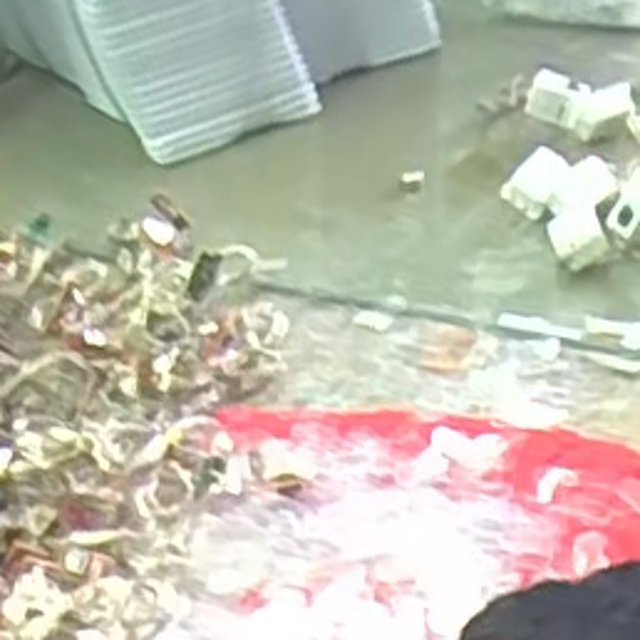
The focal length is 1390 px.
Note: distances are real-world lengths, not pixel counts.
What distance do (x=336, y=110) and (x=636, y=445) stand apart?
1.090 ft

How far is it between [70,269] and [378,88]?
22.3 cm

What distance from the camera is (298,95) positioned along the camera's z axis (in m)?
0.726

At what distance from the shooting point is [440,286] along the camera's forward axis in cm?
55.2

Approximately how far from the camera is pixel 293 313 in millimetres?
547

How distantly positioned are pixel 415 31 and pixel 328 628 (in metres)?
0.457

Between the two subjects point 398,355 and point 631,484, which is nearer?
point 631,484

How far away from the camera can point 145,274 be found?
0.598 m

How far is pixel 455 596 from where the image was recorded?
1.275 feet

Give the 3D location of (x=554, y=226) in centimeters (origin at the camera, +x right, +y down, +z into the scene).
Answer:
(9.4, -3.7, 55.8)

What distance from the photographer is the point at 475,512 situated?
419 millimetres

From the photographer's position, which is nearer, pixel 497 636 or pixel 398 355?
pixel 497 636

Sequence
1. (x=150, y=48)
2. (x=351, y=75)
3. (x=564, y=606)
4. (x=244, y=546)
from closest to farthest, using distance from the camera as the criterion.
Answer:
(x=564, y=606) < (x=244, y=546) < (x=150, y=48) < (x=351, y=75)

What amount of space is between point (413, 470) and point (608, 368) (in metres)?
0.088

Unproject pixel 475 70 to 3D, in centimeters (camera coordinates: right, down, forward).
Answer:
(9.5, -15.3, 85.6)

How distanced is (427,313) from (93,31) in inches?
10.62

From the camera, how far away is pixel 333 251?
0.593 metres

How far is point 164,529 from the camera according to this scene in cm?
42.8

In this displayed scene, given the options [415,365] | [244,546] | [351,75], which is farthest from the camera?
[351,75]

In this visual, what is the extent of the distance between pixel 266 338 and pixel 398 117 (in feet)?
0.703

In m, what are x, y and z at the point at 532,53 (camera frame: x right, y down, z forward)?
(0.124, -0.156, 0.817)

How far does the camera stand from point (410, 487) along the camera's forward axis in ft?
1.435
